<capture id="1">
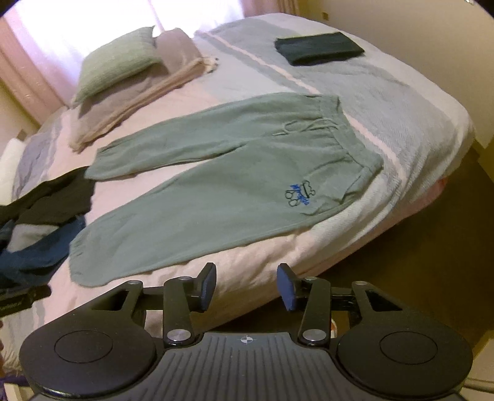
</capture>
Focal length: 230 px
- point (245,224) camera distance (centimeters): 47.0
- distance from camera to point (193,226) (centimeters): 49.5
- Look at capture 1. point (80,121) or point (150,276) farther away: point (80,121)
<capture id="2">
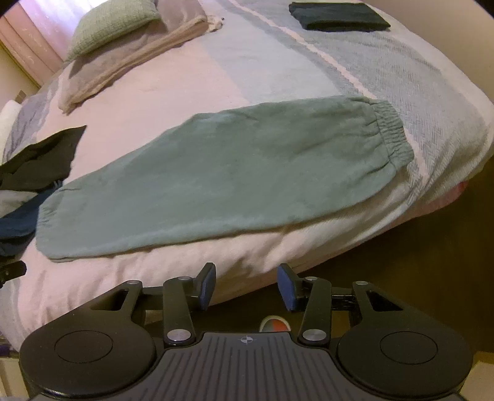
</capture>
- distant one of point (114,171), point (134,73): point (134,73)
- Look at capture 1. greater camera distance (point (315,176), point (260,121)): point (260,121)
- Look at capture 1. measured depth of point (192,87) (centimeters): 79.2
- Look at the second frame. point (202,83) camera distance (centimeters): 51.9
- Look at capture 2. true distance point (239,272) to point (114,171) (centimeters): 32.8
